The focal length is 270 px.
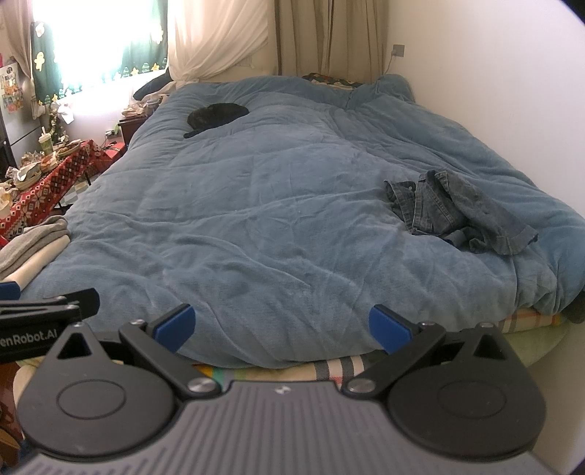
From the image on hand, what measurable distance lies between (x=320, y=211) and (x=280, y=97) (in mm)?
1185

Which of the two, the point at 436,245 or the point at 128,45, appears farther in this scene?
the point at 128,45

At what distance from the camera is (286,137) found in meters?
0.950

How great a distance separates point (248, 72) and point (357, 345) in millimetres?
2028

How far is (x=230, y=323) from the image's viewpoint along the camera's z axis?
1.336 ft

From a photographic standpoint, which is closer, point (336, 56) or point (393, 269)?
point (393, 269)

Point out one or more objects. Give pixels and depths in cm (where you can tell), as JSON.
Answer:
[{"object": "crumpled denim shirt", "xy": [457, 212]}, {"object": "blue duvet", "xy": [274, 205], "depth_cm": 62.3}, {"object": "red patterned cloth", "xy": [44, 186]}]

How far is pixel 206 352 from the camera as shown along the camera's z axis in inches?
15.57

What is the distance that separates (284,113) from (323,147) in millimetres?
526

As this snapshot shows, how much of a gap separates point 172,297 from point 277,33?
6.485ft

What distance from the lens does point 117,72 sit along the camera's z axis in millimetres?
1635

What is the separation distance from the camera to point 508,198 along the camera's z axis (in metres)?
0.573

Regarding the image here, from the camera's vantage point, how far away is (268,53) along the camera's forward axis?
1.647 metres

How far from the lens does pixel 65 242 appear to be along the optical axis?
1.618ft

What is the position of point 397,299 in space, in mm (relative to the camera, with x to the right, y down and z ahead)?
(194, 96, 425)

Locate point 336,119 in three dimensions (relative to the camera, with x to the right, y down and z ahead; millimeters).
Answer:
(289, -673, 1349)

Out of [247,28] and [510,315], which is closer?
[510,315]

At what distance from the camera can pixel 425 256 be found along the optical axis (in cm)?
47.4
